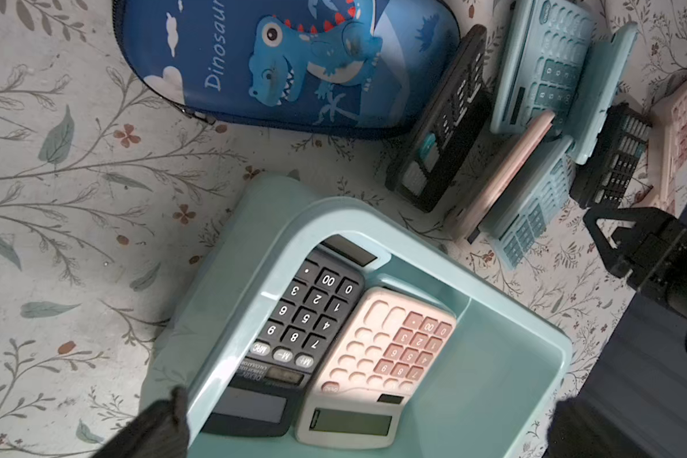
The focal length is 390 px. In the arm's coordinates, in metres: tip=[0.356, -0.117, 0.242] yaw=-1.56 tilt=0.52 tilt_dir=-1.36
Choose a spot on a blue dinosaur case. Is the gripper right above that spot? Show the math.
Blue dinosaur case: pixel (266, 27)
Where the gripper would land: (265, 259)
Error right in the picture ~ 0.038 m
Error up in the picture ~ 0.088 m
Picture right, in the arm's axes = (cos(yaw), sin(yaw)) = (cos(-1.56), sin(-1.56)) = (0.011, -1.000)
Picture up, in the arm's axes = (-sin(yaw), cos(yaw)) = (1.000, 0.011)
Move = error right * picture right + error up * picture up = 0.038 * (0.011, -1.000) + 0.088 * (1.000, 0.011) = (0.088, -0.037) m
New position = tip + move = (0.356, -0.117) + (0.088, -0.037) = (0.444, -0.154) m
Distance to move = sqrt(0.088**2 + (-0.037)**2) = 0.095 m
Lined up (within 0.02 m)? 0.095 >= 0.02, so no
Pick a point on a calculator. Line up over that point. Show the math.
Calculator: pixel (262, 397)
Where the gripper would land: (265, 259)
Error right in the picture ~ 0.008 m
Error up in the picture ~ -0.166 m
Picture right, in the arm's axes = (cos(yaw), sin(yaw)) = (cos(-1.56), sin(-1.56)) = (0.011, -1.000)
Picture up, in the arm's axes = (-sin(yaw), cos(yaw)) = (1.000, 0.011)
Move = error right * picture right + error up * picture up = 0.008 * (0.011, -1.000) + (-0.166) * (1.000, 0.011) = (-0.166, -0.010) m
New position = tip + move = (0.356, -0.117) + (-0.166, -0.010) = (0.190, -0.127) m
Distance to move = sqrt((-0.166)**2 + (-0.010)**2) = 0.166 m
Lined up to begin with (within 0.02 m)? 0.166 >= 0.02, so no
